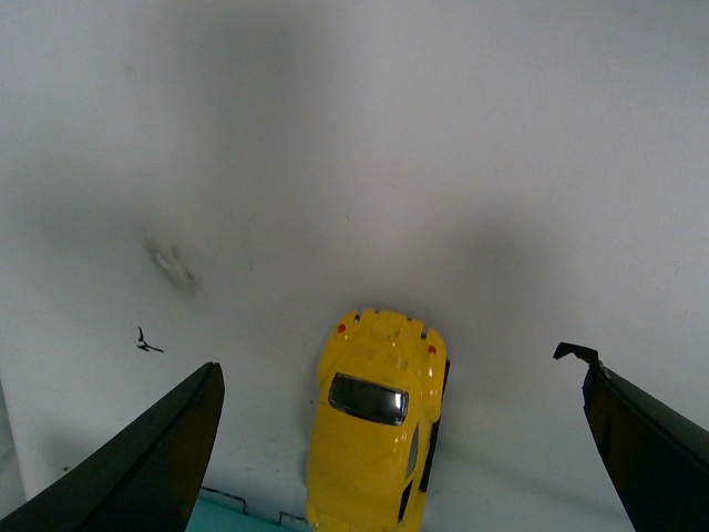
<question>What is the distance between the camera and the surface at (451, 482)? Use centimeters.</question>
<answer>18 centimeters or so.</answer>
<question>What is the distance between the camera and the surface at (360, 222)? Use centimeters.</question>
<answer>16 centimeters or so.</answer>
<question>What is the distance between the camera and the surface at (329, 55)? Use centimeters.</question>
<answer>15 centimeters or so.</answer>
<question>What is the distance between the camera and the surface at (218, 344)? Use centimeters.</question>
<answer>20 centimeters or so.</answer>
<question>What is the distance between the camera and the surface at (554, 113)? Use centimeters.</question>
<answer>14 centimeters or so.</answer>
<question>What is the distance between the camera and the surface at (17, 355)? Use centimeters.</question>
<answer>25 centimeters or so.</answer>
